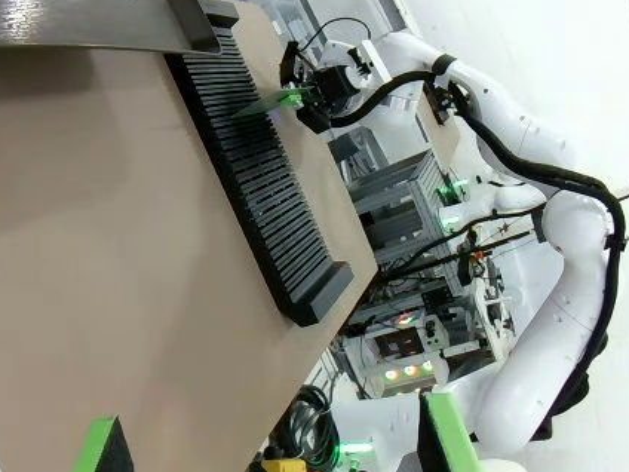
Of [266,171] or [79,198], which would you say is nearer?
[79,198]

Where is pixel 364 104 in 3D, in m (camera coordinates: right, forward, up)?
(0.085, 0.877, 0.218)

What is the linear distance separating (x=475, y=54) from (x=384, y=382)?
252.3 centimetres

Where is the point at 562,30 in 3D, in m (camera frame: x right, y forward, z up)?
(1.892, 3.569, 1.545)

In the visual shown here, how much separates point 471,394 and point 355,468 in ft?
0.833

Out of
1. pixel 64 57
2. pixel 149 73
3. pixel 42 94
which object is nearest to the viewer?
pixel 42 94

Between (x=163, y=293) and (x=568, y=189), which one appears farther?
(x=568, y=189)

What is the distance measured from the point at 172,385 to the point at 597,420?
13.195 feet

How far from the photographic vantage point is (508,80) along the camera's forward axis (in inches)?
152.15

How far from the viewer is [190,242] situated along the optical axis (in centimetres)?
59.6

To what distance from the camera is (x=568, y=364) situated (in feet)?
2.663

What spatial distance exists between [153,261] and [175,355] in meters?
0.098

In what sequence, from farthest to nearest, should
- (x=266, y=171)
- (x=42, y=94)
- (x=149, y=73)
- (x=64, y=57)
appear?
1. (x=266, y=171)
2. (x=149, y=73)
3. (x=64, y=57)
4. (x=42, y=94)

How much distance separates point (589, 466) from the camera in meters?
3.256

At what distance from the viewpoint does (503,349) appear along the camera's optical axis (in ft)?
9.060

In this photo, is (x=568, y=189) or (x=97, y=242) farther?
(x=568, y=189)

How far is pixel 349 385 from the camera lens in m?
1.098

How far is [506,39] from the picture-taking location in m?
3.742

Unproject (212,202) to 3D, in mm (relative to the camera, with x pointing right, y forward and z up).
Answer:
(-125, 657, 42)

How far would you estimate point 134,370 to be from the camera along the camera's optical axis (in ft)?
1.506

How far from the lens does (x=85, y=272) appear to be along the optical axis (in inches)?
17.48

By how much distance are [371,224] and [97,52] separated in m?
2.389

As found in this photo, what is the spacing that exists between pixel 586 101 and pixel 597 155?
424mm
